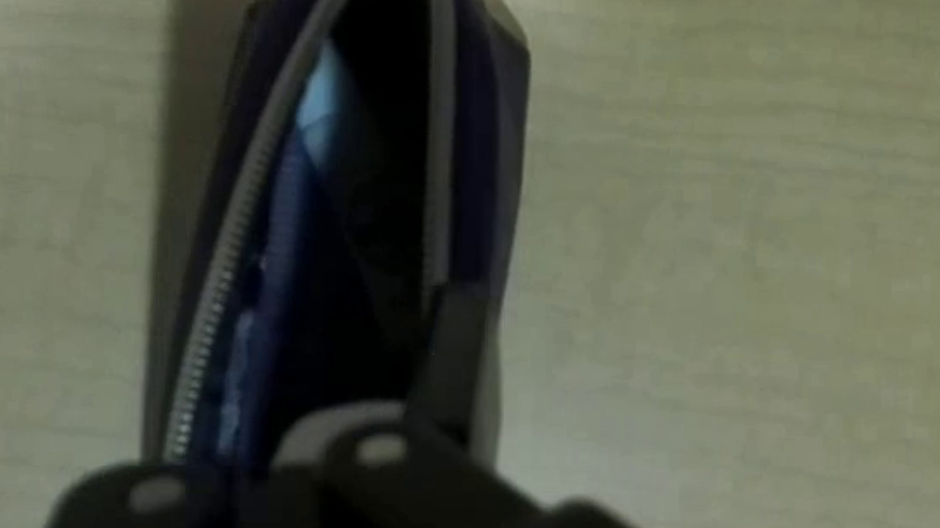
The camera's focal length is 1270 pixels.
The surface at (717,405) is 0.0 centimeters above the table.
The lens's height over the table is 28.5 centimeters.
